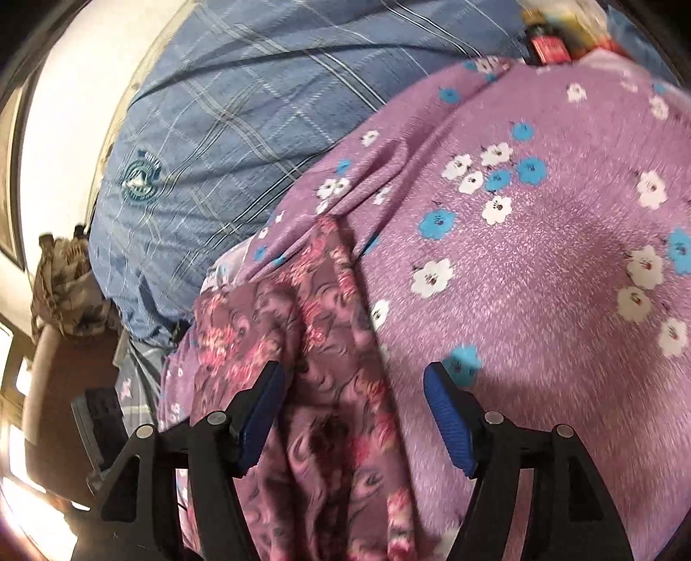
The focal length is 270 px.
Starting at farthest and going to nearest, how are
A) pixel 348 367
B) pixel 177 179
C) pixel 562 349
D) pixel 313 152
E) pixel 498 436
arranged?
pixel 177 179, pixel 313 152, pixel 348 367, pixel 562 349, pixel 498 436

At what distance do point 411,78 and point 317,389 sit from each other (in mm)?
347

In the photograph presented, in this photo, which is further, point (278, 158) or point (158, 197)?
point (158, 197)

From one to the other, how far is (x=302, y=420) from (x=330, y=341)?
0.06 meters

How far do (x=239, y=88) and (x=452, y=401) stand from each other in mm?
423

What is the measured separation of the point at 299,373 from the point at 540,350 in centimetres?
13.9

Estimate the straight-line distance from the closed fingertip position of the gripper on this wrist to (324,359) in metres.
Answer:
0.04

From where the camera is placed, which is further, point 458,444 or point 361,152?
point 361,152

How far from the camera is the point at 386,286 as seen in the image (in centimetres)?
17.5

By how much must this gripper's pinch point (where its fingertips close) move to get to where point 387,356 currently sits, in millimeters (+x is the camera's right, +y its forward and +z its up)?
(20, 21, 2)

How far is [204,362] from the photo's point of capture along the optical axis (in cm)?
25.0

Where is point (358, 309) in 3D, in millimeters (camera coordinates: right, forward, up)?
(5, 172, -8)

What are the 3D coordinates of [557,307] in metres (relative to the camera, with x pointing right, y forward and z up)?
(0.093, 0.094, -0.005)

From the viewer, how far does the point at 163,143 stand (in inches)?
12.56

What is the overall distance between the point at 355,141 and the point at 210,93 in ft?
0.82

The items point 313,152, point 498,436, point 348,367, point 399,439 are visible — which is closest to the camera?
point 498,436

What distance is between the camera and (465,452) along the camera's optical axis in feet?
0.22

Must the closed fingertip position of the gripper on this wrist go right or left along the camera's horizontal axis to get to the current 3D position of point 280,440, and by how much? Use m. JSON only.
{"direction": "left", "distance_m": 0.039}

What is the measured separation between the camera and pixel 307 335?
183mm

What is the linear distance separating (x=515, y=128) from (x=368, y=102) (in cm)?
19.7

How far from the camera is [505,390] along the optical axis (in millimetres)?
98

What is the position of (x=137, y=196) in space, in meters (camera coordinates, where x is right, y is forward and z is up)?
(-0.431, 0.383, 0.201)

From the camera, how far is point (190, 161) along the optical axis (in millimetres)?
338

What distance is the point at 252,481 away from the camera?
12.1 cm

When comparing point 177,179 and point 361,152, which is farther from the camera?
point 177,179

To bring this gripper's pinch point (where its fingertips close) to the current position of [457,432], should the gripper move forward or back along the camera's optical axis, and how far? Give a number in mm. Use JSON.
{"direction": "back", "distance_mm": 55}

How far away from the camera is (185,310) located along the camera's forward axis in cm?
55.7
